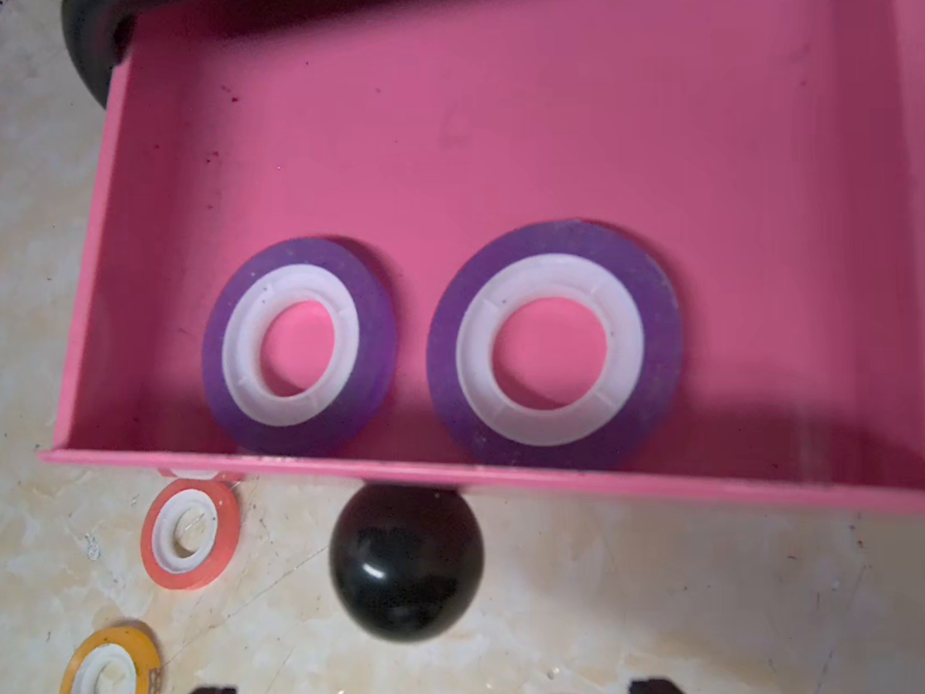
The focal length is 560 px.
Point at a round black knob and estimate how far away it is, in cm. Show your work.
Position in the image: (405, 538)
Opposite edges: (330, 559), (482, 567)
Size in pixels = sqrt((482 - 330)^2 + (567 - 559)^2) = 152 px
True size ≈ 3.0 cm
Depth = focal length * true size / size in pixels = 560 * 3.0 / 152 = 11.1 cm
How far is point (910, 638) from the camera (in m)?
0.193
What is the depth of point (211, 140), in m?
0.163
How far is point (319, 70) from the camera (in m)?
0.158
